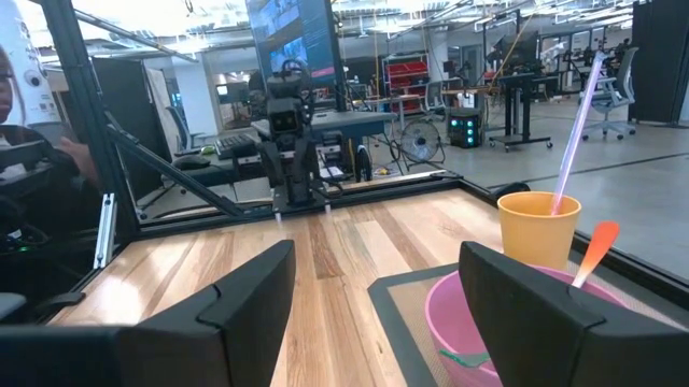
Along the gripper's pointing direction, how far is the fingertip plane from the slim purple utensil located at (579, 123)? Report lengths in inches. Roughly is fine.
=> 12 inches
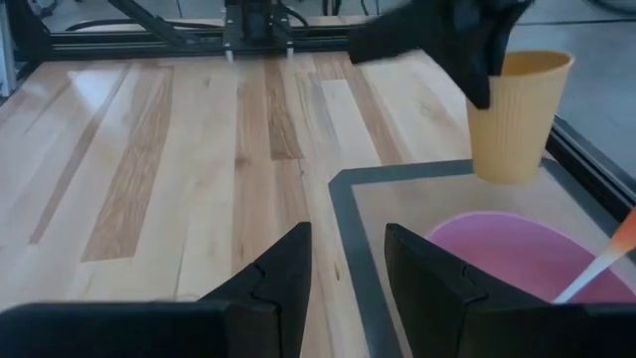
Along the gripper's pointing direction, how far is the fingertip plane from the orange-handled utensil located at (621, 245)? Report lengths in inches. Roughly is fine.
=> 4 inches
